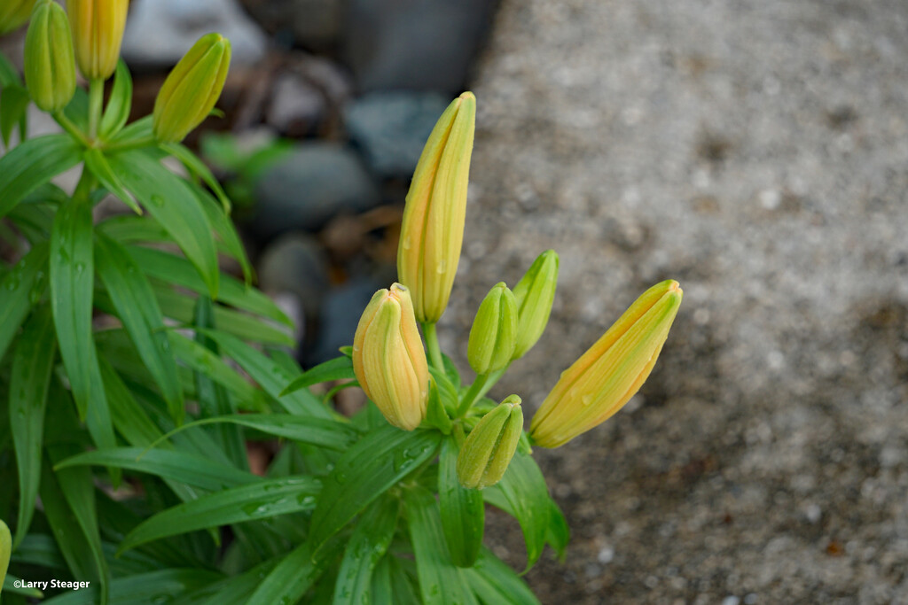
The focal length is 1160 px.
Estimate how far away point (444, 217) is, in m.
0.35
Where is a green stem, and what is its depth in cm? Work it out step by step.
Pixel: (95, 106)
Edges: (91, 140), (97, 78)
Size in pixels = √((97 − 91)² + (140 − 78)²) = 62 px
Physical size ≈ 2.2 cm
Distance from the camera = focal length × physical size / size in pixels = 1160 × 2.2 / 62 = 41.2 cm
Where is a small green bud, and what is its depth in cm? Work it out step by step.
Pixel: (191, 88)
Edges: (160, 142), (223, 36)
Size in pixels = √((223 − 160)² + (142 − 36)²) = 123 px
Physical size ≈ 4.2 cm
Distance from the camera = focal length × physical size / size in pixels = 1160 × 4.2 / 123 = 39.6 cm
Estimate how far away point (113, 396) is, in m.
0.46
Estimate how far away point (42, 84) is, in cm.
39.2
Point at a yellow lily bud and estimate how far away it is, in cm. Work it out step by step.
Pixel: (438, 211)
Edges: (419, 319), (461, 95)
Size in pixels = √((461 − 419)² + (319 − 95)²) = 228 px
Physical size ≈ 7.0 cm
Distance from the camera = focal length × physical size / size in pixels = 1160 × 7.0 / 228 = 35.6 cm
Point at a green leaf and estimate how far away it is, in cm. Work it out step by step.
Pixel: (31, 407)
Edges: (14, 546), (36, 309)
Size in pixels = √((36 − 14)² + (546 − 309)²) = 238 px
Physical size ≈ 9.1 cm
Distance from the camera = focal length × physical size / size in pixels = 1160 × 9.1 / 238 = 44.4 cm
